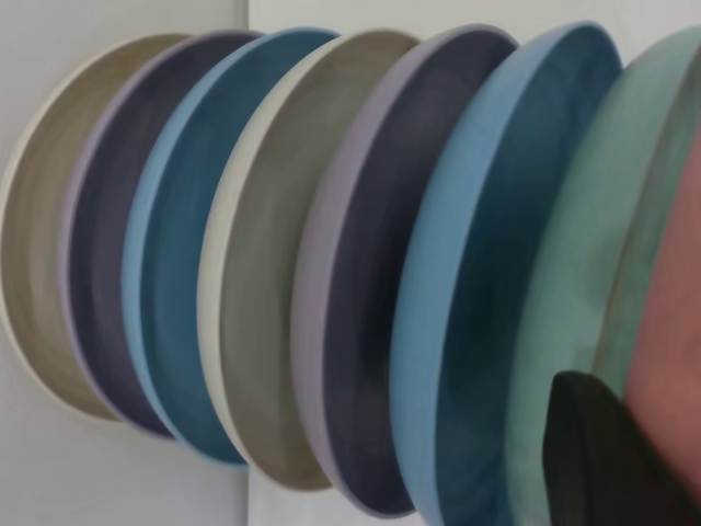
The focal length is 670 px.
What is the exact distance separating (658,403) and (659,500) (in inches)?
0.84

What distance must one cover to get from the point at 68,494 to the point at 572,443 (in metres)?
0.371

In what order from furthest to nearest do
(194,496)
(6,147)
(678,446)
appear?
(194,496) → (6,147) → (678,446)

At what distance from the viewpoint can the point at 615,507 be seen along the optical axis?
8.6cm

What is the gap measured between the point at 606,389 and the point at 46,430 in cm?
35.5

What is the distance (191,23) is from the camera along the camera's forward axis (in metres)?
0.437

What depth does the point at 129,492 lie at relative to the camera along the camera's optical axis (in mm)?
428

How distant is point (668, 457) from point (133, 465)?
0.391 meters

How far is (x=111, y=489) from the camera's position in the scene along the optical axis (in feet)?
1.372

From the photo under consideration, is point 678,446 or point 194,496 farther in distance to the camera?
point 194,496

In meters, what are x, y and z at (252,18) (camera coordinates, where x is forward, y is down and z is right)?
(0.446, -0.167, -0.070)

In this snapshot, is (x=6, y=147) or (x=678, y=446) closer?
(x=678, y=446)

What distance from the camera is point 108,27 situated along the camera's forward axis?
39.8 centimetres

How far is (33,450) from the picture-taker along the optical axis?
384mm

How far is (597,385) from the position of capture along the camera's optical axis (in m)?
0.120

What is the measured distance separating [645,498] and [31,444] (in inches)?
14.79

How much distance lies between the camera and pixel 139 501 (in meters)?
0.434

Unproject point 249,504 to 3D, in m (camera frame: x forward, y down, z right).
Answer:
(0.472, 0.163, -0.076)

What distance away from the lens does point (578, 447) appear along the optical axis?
0.340ft

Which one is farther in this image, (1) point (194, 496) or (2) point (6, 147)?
(1) point (194, 496)

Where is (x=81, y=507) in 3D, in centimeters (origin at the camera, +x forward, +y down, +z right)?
(40.5, 14.2, -16.5)

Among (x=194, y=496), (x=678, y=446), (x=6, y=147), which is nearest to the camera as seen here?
(x=678, y=446)
